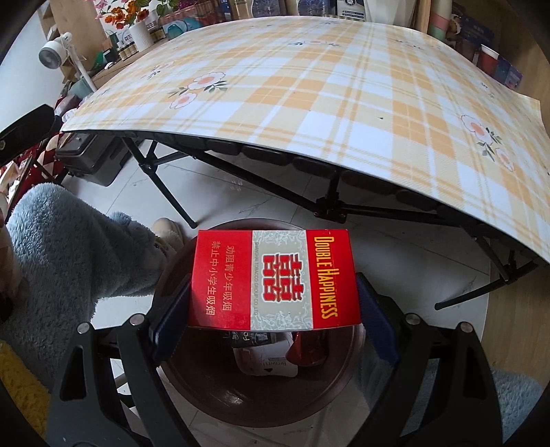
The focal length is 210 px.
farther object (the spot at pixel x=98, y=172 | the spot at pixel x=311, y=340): the spot at pixel x=98, y=172
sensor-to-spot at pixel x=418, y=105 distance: 125 millimeters
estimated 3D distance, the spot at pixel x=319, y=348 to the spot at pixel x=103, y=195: 1160 millimeters
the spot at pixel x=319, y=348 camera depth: 256 millimeters
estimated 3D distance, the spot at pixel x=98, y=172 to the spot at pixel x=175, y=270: 964 millimeters
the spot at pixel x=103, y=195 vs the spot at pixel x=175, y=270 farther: the spot at pixel x=103, y=195
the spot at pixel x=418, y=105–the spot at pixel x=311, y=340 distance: 301 millimeters
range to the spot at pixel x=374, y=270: 544 millimeters
